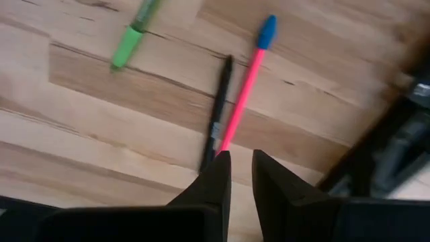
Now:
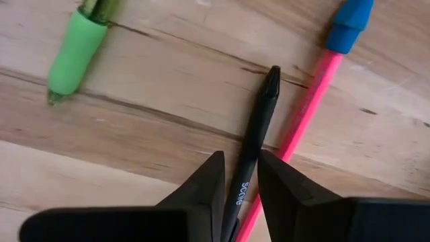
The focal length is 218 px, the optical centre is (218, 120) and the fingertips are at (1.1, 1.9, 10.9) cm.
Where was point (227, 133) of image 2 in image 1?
[206, 93]
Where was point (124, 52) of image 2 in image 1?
[150, 46]
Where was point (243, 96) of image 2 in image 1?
[213, 71]
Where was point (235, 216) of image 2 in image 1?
[212, 148]
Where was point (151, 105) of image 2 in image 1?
[162, 74]
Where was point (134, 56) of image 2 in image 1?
[155, 48]
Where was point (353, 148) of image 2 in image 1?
[283, 106]
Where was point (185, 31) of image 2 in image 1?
[182, 35]
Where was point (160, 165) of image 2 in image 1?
[166, 112]
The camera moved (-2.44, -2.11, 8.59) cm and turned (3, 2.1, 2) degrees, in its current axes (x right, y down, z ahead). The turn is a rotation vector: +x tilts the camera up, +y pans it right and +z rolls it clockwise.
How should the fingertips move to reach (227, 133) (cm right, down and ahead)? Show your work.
Same point in image 1: (206, 93)
Lens distortion: small
Corrected for the turn = (206, 93) rotated by (-3, -2.1, -2) degrees = (197, 105)
Shift in x = 197 - 227 = -30 px
Pixels from centre = 197 - 218 = -21 px
Depth = (focal length × move right - pixels from centre × move ahead) / shift = (218 × (-2.44) - (-21) × 8.59) / (-30) = (-531.92 - (-180.39)) / (-30) = -351.53 / (-30) = 11.7 cm
Right of the camera = (x - centre x) × depth / focal length = (227 - 218) × 11.7 / 218 = 0.5 cm
Down from the camera = (y - centre y) × depth / focal length = (133 - 120) × 11.7 / 218 = 0.7 cm
Offset = (right, down, depth) - fingertips = (0.5, 0.7, 11.7) - (1.1, 1.9, 10.9) = (-0.6, -1.2, 0.8) cm
Between the fingers? maybe
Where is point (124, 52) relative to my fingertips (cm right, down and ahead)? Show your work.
Same point in image 1: (150, 46)
Lens distortion: small
Corrected for the turn = (150, 46) rotated by (-3, -2.1, -2) degrees = (140, 60)
Shift in x = 140 - 124 = 16 px
Pixels from centre = 140 - 218 = -78 px
Depth = (focal length × move right - pixels from centre × move ahead) / shift = (218 × (-2.44) - (-78) × 8.59) / 16 = (-531.92 - (-670.02)) / 16 = 138.1 / 16 = 8.6 cm
Right of the camera = (x - centre x) × depth / focal length = (124 - 218) × 8.6 / 218 = -3.7 cm
Down from the camera = (y - centre y) × depth / focal length = (52 - 120) × 8.6 / 218 = -2.7 cm
Offset = (right, down, depth) - fingertips = (-3.7, -2.7, 8.6) - (1.1, 1.9, 10.9) = (-4.8, -4.6, -2.3) cm
Between the fingers? no
